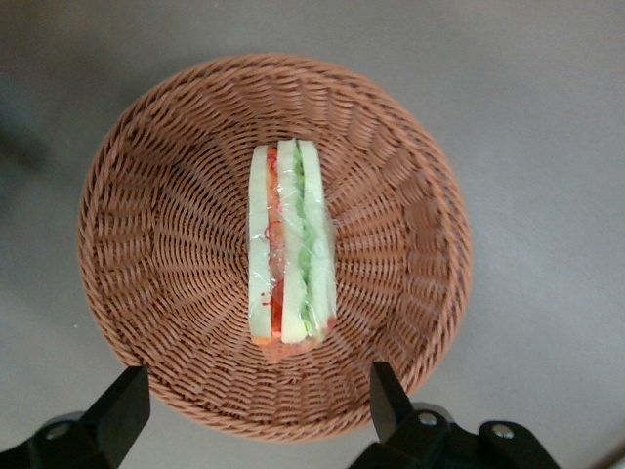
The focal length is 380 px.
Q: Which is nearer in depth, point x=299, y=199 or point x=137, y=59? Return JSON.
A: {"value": "point x=299, y=199"}
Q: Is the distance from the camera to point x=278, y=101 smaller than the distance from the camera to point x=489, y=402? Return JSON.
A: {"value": true}
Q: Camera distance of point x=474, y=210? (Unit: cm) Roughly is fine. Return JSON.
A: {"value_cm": 31}
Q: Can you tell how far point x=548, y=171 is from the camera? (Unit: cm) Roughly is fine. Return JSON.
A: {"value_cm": 30}
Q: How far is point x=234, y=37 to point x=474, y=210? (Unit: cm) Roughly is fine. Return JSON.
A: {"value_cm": 24}
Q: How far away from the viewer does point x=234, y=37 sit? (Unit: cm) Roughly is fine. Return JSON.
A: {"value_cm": 30}
